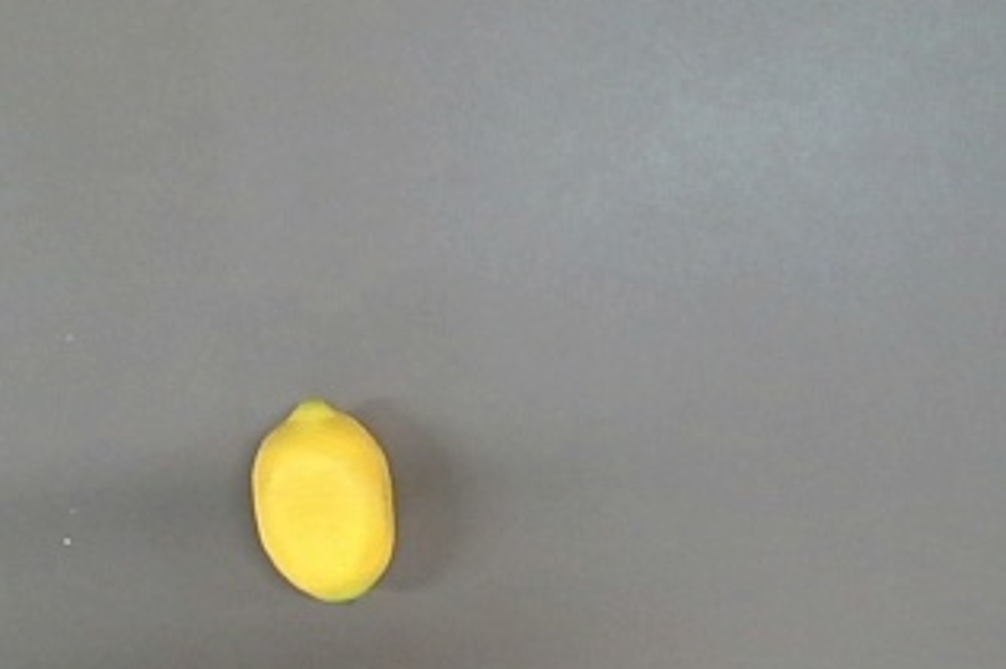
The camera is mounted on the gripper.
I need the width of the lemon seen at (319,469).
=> 59 mm.
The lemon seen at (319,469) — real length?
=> 88 mm.
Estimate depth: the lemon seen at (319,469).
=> 537 mm.
